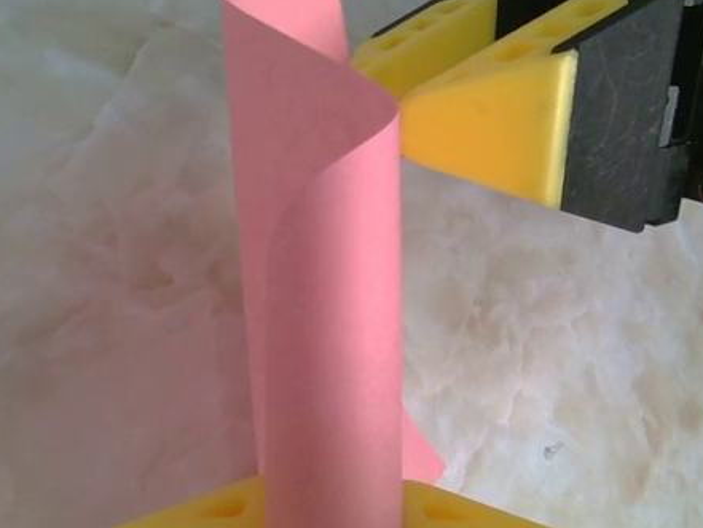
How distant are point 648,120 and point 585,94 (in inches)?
1.03

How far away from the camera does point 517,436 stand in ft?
0.884

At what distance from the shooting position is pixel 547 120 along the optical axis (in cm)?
13.1

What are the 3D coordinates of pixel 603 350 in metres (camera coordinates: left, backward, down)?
(-0.127, -0.318, 0.043)

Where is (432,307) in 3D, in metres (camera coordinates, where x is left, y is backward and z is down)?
(-0.034, -0.263, 0.018)

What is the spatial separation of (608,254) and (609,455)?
0.107m

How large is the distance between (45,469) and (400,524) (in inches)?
5.37

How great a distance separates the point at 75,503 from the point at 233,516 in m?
0.117

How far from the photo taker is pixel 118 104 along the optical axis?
21.1cm

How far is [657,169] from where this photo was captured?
0.160 metres

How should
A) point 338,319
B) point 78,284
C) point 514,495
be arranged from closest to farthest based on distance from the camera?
point 338,319, point 78,284, point 514,495

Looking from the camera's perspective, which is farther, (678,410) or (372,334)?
(678,410)

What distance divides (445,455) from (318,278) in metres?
0.200

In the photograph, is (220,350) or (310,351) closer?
(310,351)

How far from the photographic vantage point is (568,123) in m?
0.133

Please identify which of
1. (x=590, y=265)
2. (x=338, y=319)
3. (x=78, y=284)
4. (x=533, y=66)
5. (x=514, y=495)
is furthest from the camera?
(x=590, y=265)

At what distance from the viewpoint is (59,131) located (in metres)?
0.197

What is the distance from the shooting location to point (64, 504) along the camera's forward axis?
169 millimetres

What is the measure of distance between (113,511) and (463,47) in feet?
0.525

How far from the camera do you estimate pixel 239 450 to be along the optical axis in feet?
0.658

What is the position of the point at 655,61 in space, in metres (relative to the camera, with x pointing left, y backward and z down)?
(-0.069, -0.145, -0.046)

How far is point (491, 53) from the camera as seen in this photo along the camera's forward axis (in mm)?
135

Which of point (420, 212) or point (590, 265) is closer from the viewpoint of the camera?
point (420, 212)
